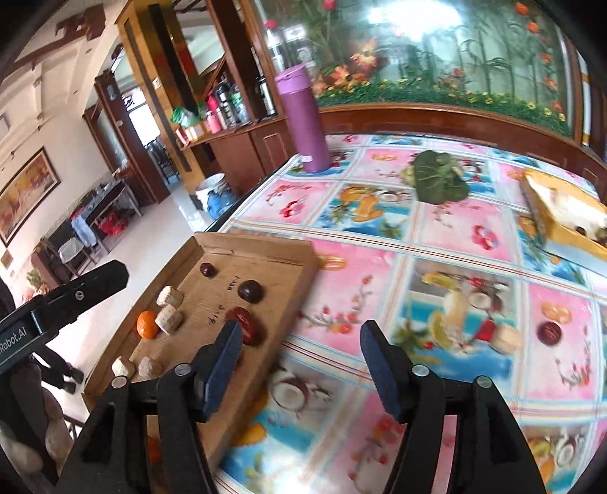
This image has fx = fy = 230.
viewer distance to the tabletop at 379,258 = 25.3 cm
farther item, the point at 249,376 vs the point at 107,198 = the point at 107,198
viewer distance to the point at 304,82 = 32.7 cm
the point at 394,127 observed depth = 100.3 cm
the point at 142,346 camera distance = 24.5 cm
